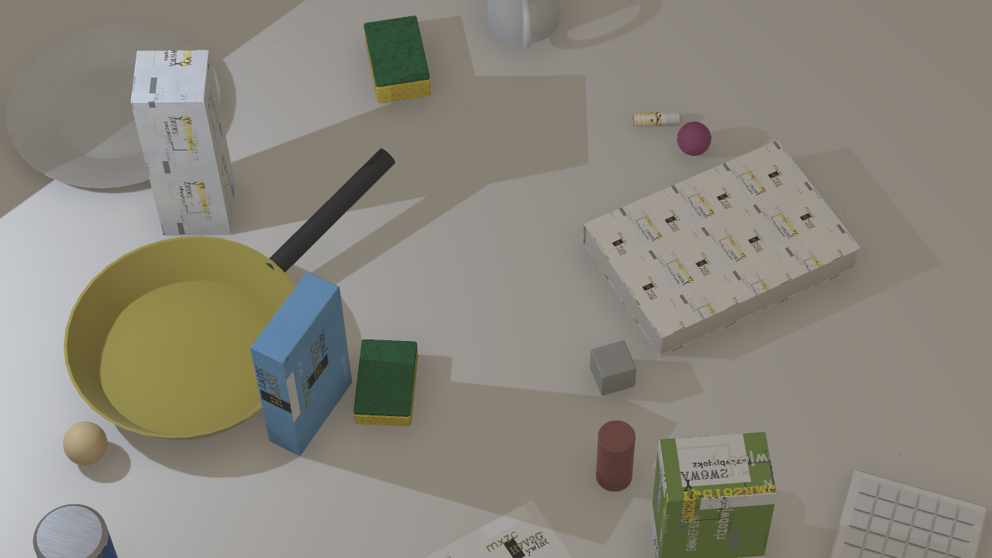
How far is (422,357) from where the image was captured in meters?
2.093

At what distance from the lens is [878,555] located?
1.941 m

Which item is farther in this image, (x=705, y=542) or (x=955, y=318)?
(x=955, y=318)

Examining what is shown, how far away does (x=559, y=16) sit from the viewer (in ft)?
7.688

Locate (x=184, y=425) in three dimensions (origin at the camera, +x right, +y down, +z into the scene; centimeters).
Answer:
(-30.8, 14.4, 204.7)

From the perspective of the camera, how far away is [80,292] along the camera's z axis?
214.5 centimetres

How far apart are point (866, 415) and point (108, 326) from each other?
76.9cm

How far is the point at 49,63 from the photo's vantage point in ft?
7.567

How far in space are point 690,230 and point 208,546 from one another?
0.587 m

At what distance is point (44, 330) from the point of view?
2119 mm

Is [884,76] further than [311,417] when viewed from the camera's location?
Yes

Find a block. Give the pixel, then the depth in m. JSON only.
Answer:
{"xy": [612, 367], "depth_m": 2.042}

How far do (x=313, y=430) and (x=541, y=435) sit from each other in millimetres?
224

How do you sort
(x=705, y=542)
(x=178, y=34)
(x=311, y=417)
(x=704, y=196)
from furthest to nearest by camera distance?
(x=178, y=34), (x=704, y=196), (x=311, y=417), (x=705, y=542)

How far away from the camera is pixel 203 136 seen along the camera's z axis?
6.724 feet

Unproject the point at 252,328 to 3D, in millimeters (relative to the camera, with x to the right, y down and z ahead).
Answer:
(-248, 50, 2112)

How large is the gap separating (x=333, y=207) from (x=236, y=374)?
20.0 cm

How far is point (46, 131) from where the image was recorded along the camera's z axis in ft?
7.409
